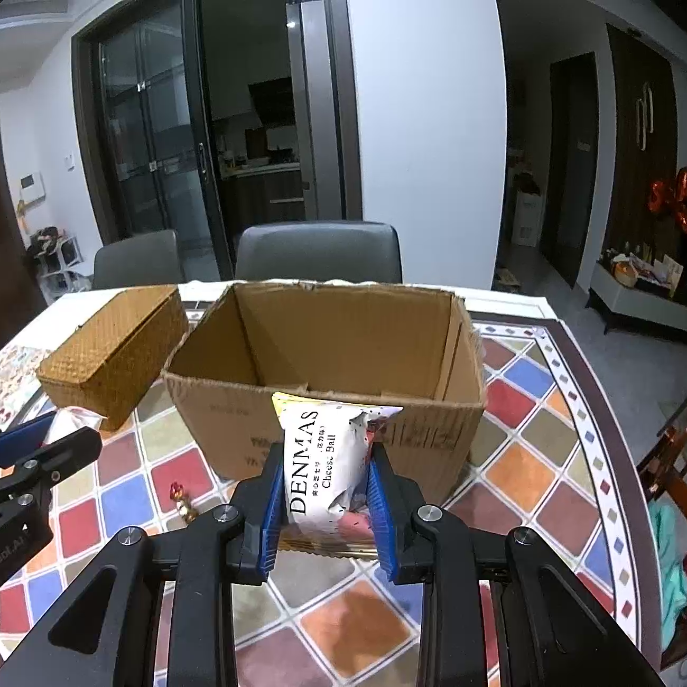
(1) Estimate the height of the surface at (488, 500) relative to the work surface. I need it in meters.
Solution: 0.000 m.
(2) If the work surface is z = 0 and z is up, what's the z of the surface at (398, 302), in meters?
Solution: 0.136 m.
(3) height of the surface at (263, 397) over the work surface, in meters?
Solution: 0.143 m.
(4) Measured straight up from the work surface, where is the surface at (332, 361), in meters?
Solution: 0.057 m.
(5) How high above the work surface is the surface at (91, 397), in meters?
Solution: 0.062 m.
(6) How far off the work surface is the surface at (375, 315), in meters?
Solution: 0.120 m.
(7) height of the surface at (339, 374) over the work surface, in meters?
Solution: 0.038 m.
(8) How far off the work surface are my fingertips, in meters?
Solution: 0.177 m.
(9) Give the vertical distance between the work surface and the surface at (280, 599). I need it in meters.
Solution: 0.000 m.
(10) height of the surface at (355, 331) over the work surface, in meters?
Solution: 0.099 m.
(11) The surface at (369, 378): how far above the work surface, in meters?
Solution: 0.036 m.
